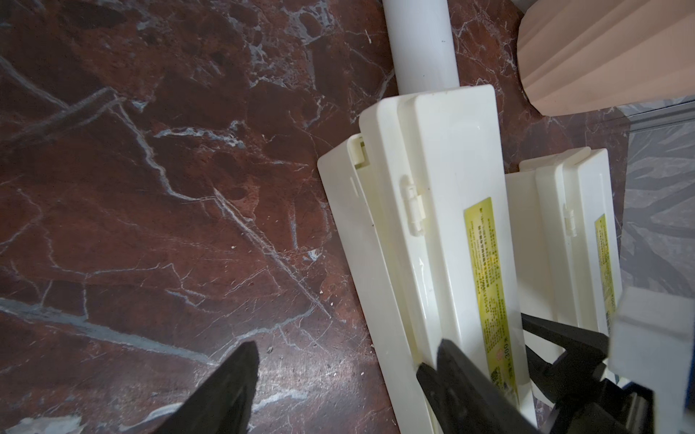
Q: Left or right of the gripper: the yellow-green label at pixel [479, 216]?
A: right
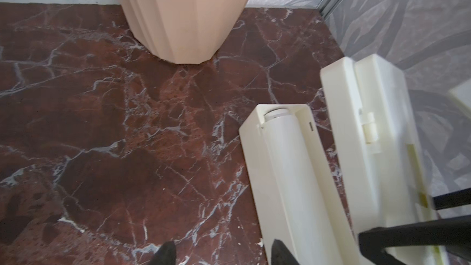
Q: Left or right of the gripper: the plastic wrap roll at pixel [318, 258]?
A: right
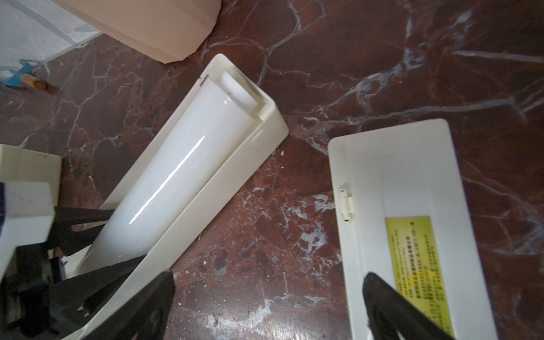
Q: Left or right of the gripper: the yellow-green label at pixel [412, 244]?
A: right
